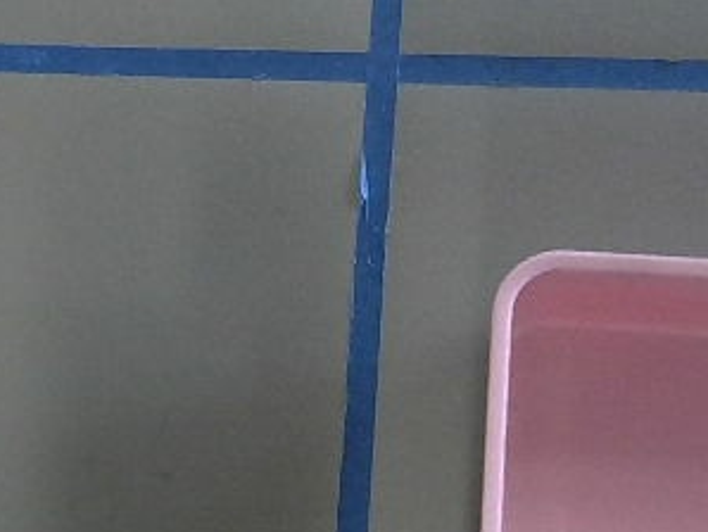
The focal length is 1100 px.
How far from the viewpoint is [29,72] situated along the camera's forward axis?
0.374 meters

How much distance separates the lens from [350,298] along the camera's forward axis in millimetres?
359

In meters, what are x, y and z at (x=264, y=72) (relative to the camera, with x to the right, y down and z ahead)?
(-0.030, -0.065, 0.368)

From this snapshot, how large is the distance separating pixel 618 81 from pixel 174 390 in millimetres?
175

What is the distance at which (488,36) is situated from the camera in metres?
0.365

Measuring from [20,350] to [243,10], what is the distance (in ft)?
0.452

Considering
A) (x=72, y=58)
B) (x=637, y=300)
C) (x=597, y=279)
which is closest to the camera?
(x=597, y=279)

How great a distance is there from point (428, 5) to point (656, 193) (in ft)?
0.312

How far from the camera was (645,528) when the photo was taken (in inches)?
13.51

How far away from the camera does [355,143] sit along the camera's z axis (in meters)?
0.364

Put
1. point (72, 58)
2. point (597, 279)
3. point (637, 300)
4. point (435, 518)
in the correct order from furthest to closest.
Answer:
point (72, 58) → point (435, 518) → point (637, 300) → point (597, 279)

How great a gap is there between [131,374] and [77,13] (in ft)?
0.415

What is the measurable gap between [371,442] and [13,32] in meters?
0.188

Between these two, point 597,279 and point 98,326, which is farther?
point 98,326

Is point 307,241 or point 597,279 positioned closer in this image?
point 597,279

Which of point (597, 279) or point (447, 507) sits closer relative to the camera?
point (597, 279)

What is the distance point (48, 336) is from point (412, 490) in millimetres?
131

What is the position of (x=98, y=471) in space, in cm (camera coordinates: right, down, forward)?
(-8.5, 6.8, 35.8)

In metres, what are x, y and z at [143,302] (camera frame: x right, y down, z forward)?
(-0.070, 0.012, 0.363)

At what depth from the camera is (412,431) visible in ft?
1.159

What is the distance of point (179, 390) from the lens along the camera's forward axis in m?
0.359

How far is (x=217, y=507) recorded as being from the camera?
1.162 ft

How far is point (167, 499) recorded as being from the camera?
355 millimetres
